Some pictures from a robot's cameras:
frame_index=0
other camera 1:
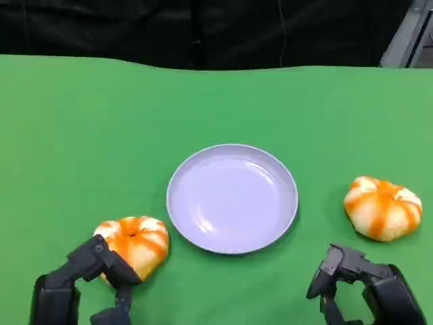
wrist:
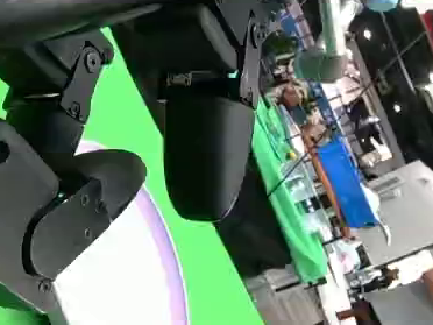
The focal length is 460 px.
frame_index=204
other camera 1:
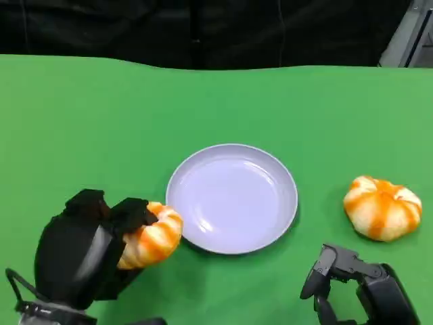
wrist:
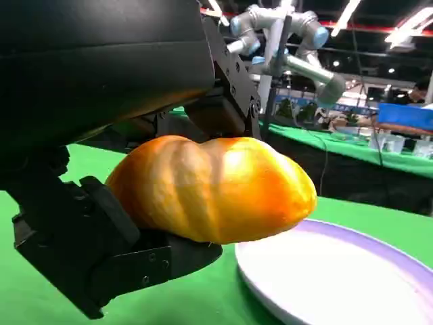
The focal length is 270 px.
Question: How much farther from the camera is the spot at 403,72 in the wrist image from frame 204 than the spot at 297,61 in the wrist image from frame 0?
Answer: 310 cm

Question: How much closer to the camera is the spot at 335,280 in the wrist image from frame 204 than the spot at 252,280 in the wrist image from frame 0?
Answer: 92 cm

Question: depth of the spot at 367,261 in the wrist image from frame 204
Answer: 29 cm

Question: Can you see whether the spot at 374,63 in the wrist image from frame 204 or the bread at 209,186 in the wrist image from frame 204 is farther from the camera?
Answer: The spot at 374,63 in the wrist image from frame 204

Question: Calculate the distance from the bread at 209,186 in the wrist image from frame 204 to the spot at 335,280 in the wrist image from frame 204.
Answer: 22 cm

